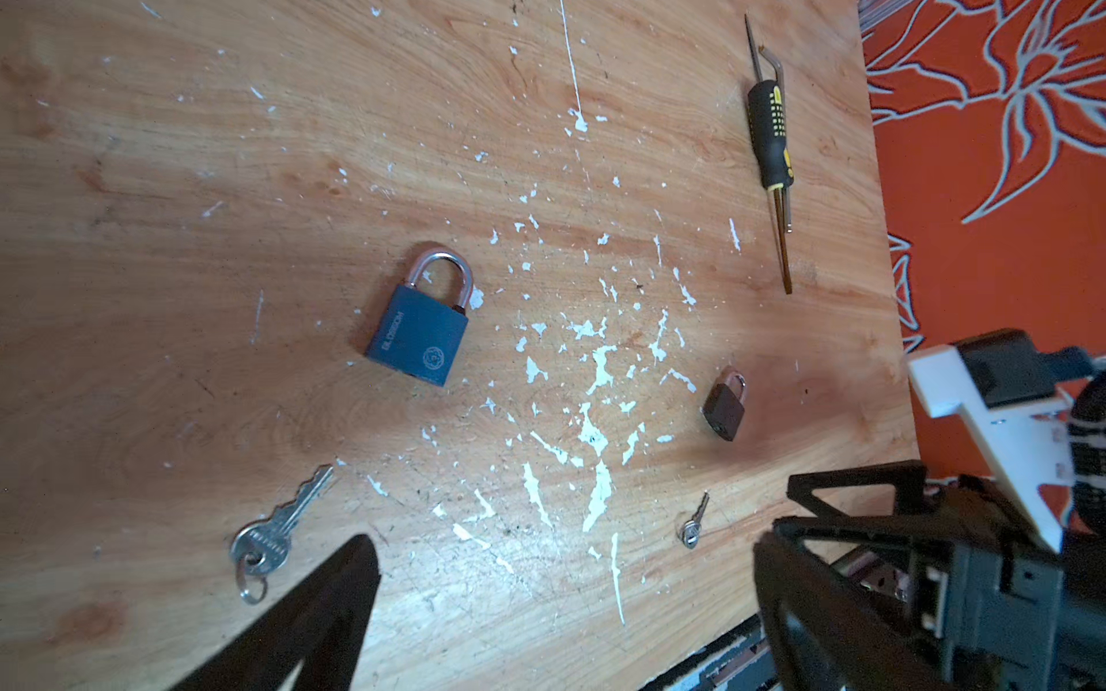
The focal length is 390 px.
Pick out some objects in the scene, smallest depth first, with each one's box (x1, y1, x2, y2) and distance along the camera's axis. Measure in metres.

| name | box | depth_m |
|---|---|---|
| silver key | [230, 464, 333, 578] | 0.153 |
| blue padlock | [365, 246, 474, 386] | 0.181 |
| silver key | [679, 492, 709, 549] | 0.278 |
| small brown padlock | [702, 370, 747, 441] | 0.300 |
| black yellow screwdriver | [745, 15, 794, 294] | 0.367 |

